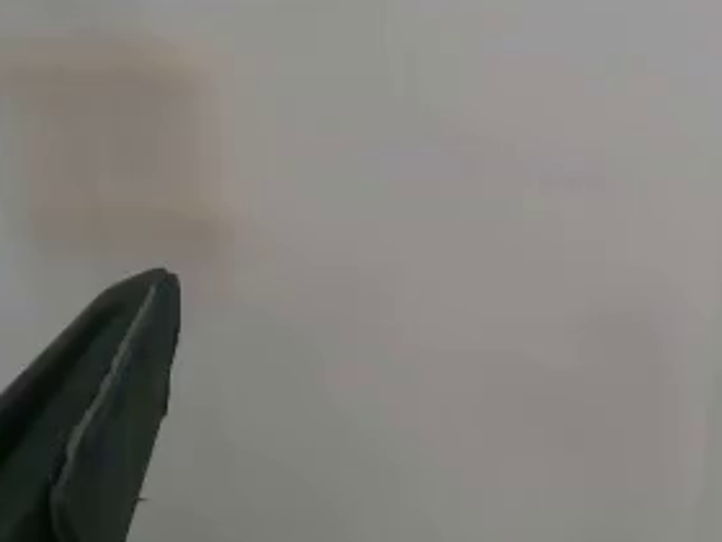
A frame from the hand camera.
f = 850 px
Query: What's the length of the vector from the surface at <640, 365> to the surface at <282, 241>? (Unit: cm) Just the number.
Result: 30.3
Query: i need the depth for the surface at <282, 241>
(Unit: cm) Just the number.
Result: 69.7
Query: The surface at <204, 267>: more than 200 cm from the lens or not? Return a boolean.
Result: False
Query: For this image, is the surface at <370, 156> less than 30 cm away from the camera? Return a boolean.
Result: False
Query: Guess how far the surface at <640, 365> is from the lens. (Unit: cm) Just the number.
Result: 64.5
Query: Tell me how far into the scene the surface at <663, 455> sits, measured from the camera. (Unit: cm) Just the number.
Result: 67.2
